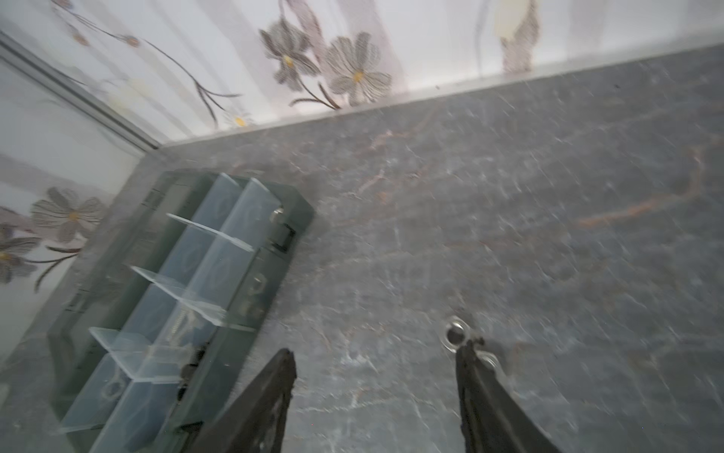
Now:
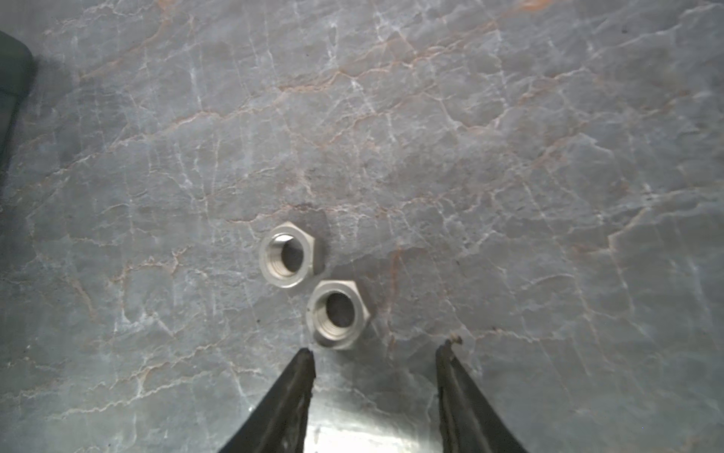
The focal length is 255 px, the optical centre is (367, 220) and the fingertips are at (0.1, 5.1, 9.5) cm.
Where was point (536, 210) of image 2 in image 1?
[601, 332]
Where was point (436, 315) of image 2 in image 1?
[544, 386]
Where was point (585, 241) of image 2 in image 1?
[636, 355]
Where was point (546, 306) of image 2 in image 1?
[615, 391]
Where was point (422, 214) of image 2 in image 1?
[531, 324]
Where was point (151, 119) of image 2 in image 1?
[372, 250]
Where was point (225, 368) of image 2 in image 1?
[409, 397]
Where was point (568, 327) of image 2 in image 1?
[631, 407]
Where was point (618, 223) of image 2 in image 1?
[655, 347]
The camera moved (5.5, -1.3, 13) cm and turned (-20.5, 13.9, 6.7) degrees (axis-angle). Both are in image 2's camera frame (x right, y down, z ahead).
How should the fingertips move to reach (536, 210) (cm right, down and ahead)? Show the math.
Same point in image 1: (601, 332)
Lens distortion: small
Without the rotation = (601, 332) rotated by (20.5, -13.9, -6.7) degrees = (500, 207)
Shift in x = 500 - 536 = -36 px
Pixels from centre = 500 - 367 = 133 px
Depth = (focal length · move right - pixels from centre · move ahead) / shift = (255 · 5.5 - 133 · 13) / (-36) = (1402.5 - 1729) / (-36) = -326.5 / (-36) = 9.1 cm
Right of the camera = (x - centre x) · depth / focal length = (536 - 367) · 9.1 / 255 = 6.0 cm
Down from the camera = (y - centre y) · depth / focal length = (210 - 220) · 9.1 / 255 = -0.4 cm
From the fingertips = (right, down, depth) - fingertips = (6.0, -0.4, 9.1) - (0.1, 5.1, 9.5) = (5.9, -5.5, -0.4) cm
Between the fingers? no
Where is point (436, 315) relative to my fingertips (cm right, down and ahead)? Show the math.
Same point in image 1: (544, 386)
Lens distortion: small, but non-square pixels can throw off triangulation
Depth ≈ 10.3 cm
Right of the camera ≈ 2.8 cm
Down from the camera ≈ 3.6 cm
From the fingertips = (right, down, depth) - fingertips = (2.8, 3.6, 10.3) - (0.1, 5.1, 9.5) = (2.7, -1.5, 0.8) cm
Between the fingers? maybe
